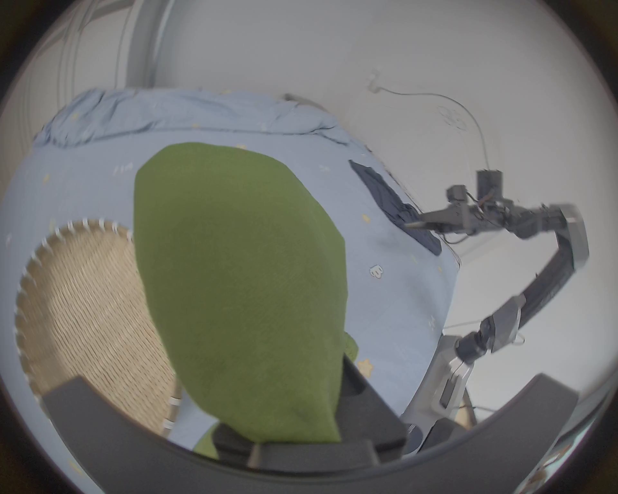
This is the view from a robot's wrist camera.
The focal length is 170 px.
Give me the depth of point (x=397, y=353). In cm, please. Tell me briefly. 29.8 cm, roughly.
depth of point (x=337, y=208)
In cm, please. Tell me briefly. 48.0 cm or so.
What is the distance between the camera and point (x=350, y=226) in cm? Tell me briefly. 46.1 cm or so.
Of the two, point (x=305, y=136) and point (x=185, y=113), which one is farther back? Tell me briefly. That would be point (x=305, y=136).
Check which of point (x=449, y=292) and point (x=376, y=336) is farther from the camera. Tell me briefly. Point (x=449, y=292) sits farther back.
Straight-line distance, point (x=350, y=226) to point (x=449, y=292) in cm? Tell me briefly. Around 54.8 cm, point to point.
